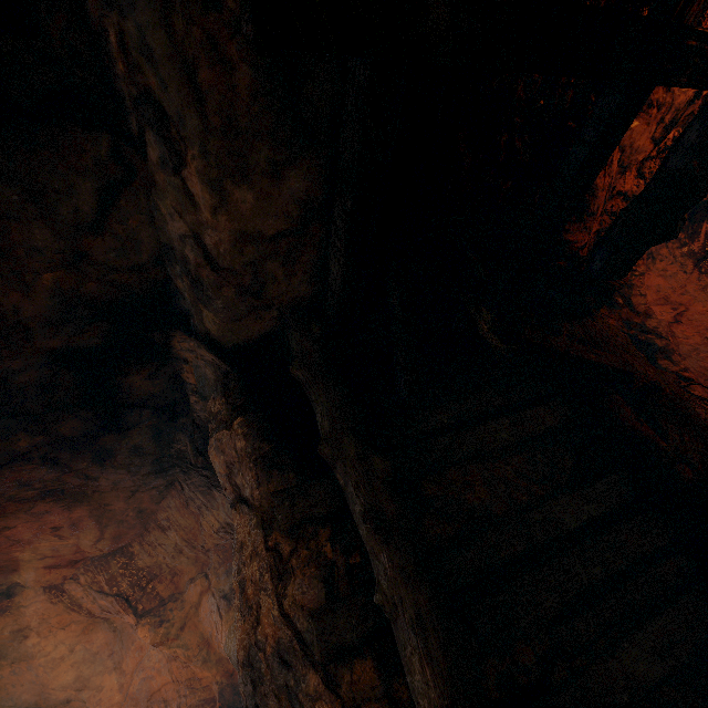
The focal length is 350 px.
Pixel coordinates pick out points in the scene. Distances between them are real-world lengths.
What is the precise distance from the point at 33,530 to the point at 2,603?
9.82 ft

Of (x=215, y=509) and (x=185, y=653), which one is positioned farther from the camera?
(x=185, y=653)

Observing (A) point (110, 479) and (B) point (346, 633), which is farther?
(A) point (110, 479)

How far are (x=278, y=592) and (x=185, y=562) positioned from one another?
587 cm

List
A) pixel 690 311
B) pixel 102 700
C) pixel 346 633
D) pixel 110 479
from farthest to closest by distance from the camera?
pixel 102 700 > pixel 110 479 > pixel 690 311 > pixel 346 633

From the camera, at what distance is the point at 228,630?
19.4ft

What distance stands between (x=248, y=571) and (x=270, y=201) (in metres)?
2.67

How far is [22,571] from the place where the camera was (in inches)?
251

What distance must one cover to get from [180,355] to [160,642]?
20.4 feet

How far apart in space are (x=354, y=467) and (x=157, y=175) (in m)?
2.38

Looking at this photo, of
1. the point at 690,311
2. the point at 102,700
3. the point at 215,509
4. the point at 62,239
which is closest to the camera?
the point at 62,239

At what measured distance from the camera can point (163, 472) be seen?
5547mm

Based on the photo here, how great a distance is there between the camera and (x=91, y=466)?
4672 mm

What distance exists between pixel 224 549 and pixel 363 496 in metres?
5.94

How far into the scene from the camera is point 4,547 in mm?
5461

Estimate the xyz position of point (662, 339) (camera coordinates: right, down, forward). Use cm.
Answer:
(329, -16, 378)

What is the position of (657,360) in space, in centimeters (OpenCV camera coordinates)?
(322, 6, 375)

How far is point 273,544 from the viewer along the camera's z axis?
8.15 ft

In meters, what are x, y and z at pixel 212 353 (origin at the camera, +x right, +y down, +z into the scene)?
(-1.40, -0.01, 3.51)

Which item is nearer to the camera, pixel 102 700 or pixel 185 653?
pixel 185 653

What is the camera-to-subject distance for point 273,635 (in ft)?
7.51

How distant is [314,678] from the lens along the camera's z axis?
2.00 m

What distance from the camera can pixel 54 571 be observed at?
652 centimetres
